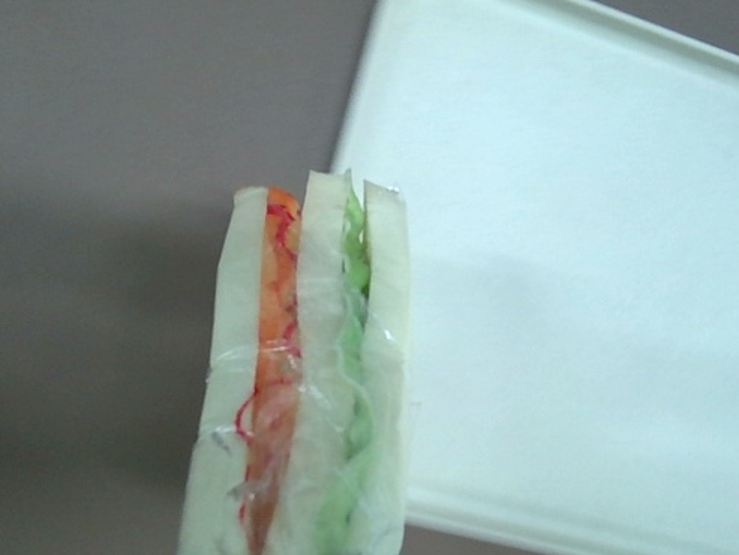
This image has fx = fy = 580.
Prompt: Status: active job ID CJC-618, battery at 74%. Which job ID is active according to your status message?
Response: CJC-618

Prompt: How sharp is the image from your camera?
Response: Somewhat soft and blurry

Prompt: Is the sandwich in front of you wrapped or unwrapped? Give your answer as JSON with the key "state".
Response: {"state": "wrapped"}

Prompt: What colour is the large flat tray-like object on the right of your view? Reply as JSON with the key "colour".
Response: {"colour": "white"}

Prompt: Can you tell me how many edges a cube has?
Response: A cube has 12 edges.

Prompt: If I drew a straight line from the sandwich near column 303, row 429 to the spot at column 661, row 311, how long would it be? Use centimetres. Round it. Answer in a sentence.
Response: A straight line from the sandwich near column 303, row 429 to the spot at column 661, row 311 would be 26 centimetres long.

